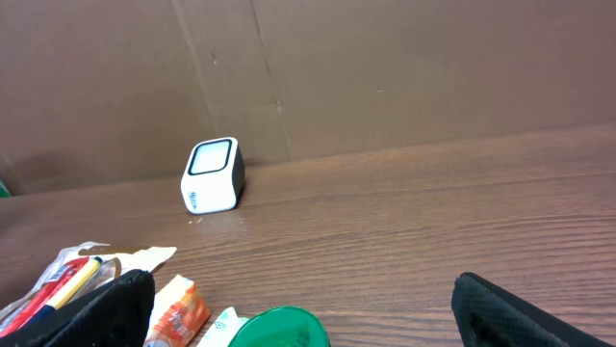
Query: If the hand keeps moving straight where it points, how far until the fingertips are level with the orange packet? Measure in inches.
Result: 5.3
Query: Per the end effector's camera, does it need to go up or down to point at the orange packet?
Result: down
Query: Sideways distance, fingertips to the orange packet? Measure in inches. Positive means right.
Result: -4.6
